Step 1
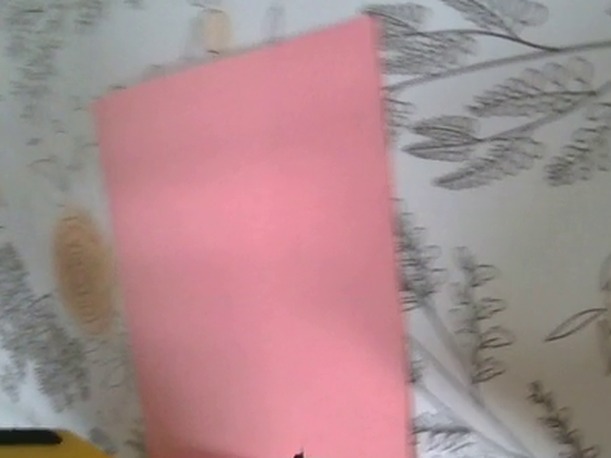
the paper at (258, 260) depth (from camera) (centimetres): 13.3
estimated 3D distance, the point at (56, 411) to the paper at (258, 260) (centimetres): 14.1
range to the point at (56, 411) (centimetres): 22.6
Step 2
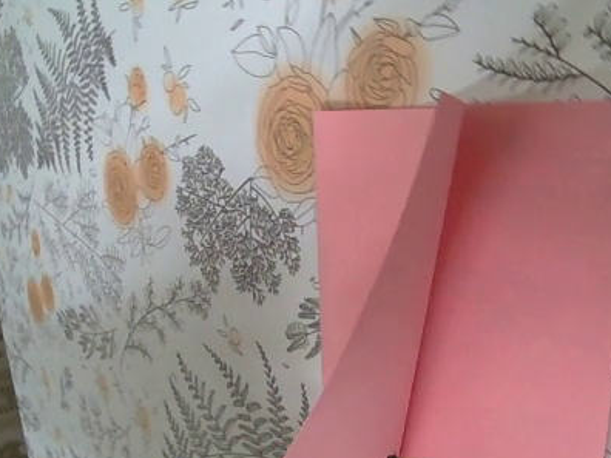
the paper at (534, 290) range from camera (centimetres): 14.1
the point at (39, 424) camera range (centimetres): 52.6
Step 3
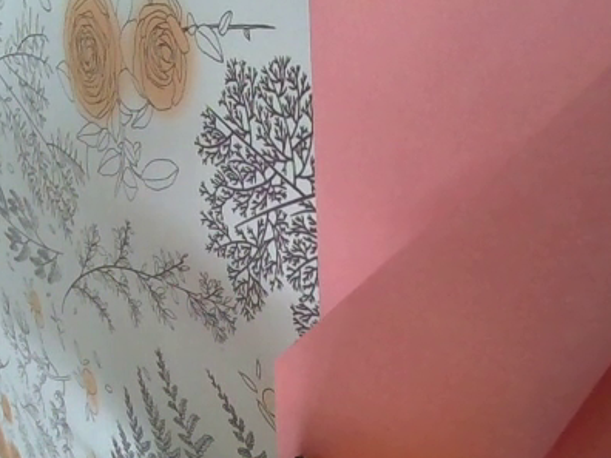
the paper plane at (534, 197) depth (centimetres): 7.7
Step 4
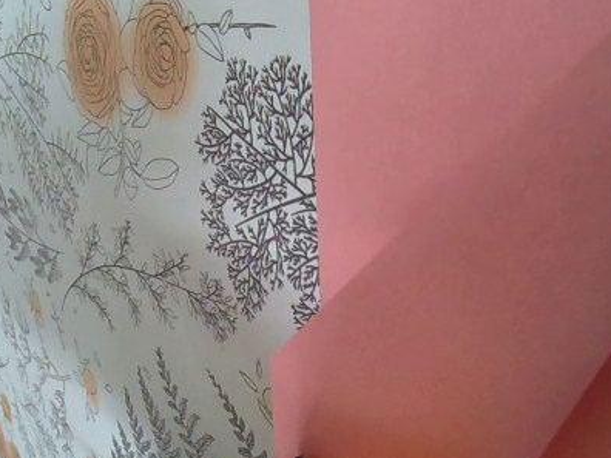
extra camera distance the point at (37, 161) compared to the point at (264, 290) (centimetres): 9.8
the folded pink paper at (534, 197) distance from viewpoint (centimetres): 7.7
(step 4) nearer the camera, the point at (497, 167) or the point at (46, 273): point at (497, 167)
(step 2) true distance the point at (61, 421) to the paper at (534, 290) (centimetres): 43.7
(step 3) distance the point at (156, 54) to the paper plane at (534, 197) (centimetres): 11.0
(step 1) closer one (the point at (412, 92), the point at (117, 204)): point at (412, 92)
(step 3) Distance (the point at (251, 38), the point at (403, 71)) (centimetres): 4.3
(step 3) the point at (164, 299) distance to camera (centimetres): 17.5
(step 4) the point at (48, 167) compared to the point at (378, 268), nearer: point at (378, 268)
